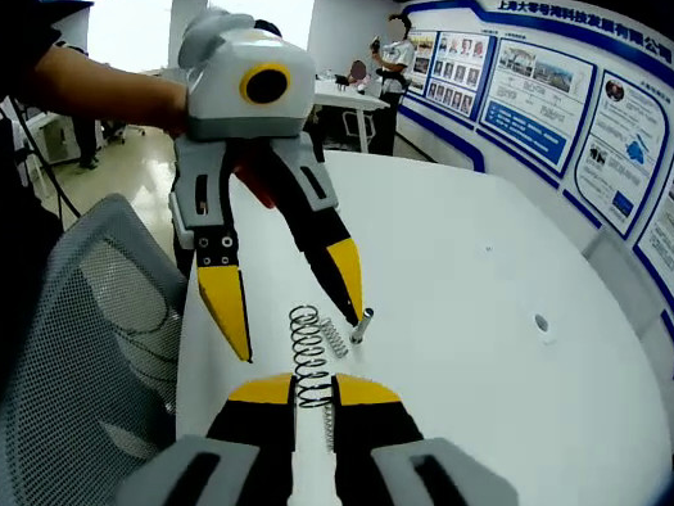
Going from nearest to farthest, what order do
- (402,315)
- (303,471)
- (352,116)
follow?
(303,471)
(402,315)
(352,116)

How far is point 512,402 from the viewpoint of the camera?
0.917 feet

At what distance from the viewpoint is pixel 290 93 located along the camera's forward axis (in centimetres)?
13.2

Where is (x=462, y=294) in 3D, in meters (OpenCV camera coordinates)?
(0.218, 0.072, 0.429)

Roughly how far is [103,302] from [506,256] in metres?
0.74

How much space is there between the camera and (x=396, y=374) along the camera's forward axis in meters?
0.30

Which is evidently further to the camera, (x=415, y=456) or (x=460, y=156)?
(x=460, y=156)

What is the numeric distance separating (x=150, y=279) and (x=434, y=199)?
2.186 feet

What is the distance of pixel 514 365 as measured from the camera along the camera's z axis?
0.33m

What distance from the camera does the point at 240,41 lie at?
100mm

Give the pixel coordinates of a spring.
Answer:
(307, 361)

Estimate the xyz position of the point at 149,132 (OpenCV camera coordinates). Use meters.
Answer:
(-2.653, -1.730, 2.914)

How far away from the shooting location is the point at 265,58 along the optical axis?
106 mm

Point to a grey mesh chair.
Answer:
(80, 353)

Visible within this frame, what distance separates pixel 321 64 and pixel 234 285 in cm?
478.5

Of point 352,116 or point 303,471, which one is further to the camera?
point 352,116

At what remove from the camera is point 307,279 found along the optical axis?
391 millimetres

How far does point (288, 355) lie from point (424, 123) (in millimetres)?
3941

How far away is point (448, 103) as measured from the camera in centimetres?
285.4
